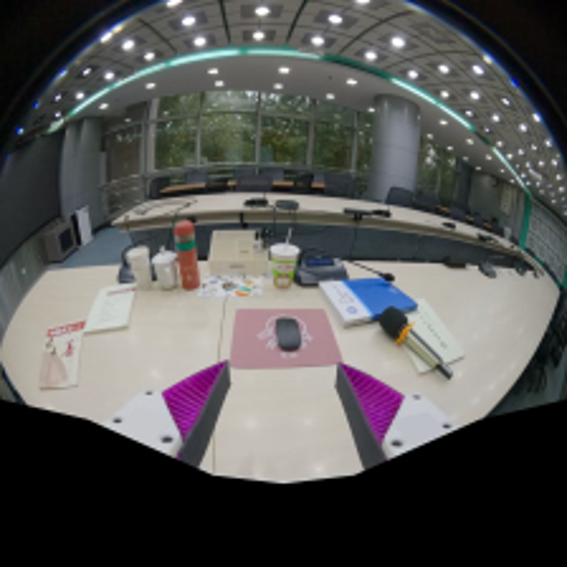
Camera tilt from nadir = 59°
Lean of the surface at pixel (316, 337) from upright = 89°
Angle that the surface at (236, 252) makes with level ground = 28°
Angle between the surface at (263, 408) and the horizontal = 0°
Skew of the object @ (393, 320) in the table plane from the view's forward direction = 38°
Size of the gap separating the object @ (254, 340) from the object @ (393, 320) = 0.121 metres
